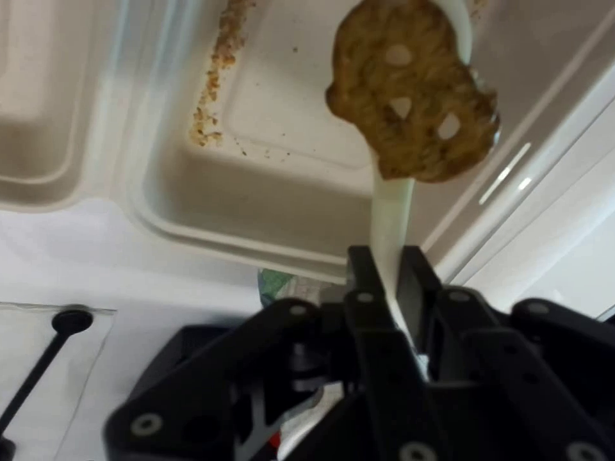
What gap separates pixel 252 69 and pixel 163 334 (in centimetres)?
19.7

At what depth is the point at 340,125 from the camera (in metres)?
0.232

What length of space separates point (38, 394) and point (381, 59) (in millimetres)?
328

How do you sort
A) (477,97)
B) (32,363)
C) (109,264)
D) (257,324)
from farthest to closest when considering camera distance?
(32,363)
(109,264)
(477,97)
(257,324)

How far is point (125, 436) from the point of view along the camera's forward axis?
7.8cm

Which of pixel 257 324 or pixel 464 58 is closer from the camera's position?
pixel 257 324

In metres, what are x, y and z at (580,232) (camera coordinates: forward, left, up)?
(0.381, -0.218, -0.001)

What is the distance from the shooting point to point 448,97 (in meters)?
0.138

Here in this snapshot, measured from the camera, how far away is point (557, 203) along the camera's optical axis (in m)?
0.342

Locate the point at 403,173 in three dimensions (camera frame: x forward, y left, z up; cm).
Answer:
(14.8, -3.0, 1.8)

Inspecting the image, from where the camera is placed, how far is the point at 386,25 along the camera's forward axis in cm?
13.2

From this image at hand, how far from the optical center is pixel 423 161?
0.145 meters

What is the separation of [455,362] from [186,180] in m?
0.146

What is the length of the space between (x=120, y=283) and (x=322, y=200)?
0.126 m

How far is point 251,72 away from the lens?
0.657ft

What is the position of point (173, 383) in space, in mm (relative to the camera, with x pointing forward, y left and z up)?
(93, 26, -30)

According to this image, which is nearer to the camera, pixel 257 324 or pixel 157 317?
pixel 257 324

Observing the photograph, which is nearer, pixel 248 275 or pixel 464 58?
pixel 464 58

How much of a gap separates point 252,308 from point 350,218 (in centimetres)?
11.2

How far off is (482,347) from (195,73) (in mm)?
154

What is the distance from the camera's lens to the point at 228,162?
0.228 metres

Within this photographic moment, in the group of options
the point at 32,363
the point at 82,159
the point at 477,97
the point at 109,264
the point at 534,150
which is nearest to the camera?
the point at 477,97

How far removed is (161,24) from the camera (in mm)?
152
